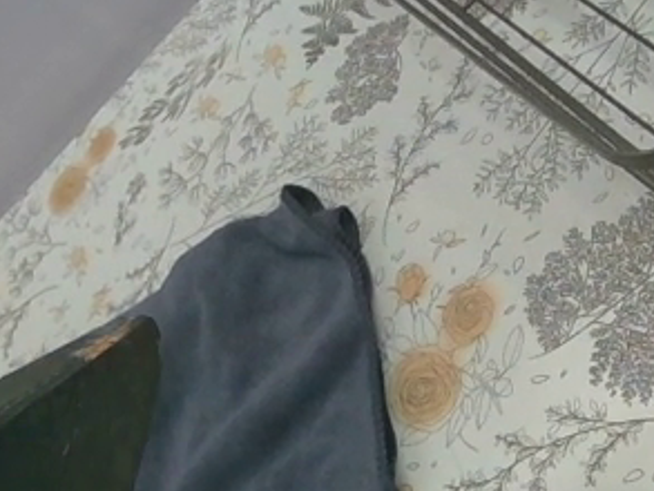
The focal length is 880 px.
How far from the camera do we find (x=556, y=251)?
39.8 cm

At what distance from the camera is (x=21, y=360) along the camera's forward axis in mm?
617

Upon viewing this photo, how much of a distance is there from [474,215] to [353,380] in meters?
0.101

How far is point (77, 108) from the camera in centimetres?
68.8

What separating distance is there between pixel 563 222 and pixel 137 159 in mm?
331

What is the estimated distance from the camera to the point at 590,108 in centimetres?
41.3

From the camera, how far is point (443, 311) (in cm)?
42.4

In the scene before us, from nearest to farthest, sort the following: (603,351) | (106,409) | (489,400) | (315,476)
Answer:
(106,409), (603,351), (489,400), (315,476)

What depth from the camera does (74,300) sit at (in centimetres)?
60.5

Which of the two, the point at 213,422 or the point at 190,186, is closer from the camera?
the point at 213,422

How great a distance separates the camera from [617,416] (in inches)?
13.88

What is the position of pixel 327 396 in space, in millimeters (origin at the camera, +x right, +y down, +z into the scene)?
(1, 74, 434)

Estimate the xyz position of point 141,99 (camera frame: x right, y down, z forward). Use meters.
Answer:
(-0.132, -0.105, 0.647)

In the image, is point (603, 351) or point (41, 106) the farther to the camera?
point (41, 106)

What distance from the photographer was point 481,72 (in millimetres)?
463

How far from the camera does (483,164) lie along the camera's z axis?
1.449 ft

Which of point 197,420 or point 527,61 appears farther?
point 197,420

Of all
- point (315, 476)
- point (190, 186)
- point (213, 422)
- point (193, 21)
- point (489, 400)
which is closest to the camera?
point (489, 400)

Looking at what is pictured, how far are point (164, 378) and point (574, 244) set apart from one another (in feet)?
0.787

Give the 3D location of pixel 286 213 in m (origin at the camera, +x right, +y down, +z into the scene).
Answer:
(-0.021, -0.017, 0.478)

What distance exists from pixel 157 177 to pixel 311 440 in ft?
0.806

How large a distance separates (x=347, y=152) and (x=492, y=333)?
0.497 ft

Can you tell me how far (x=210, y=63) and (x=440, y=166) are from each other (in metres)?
0.225
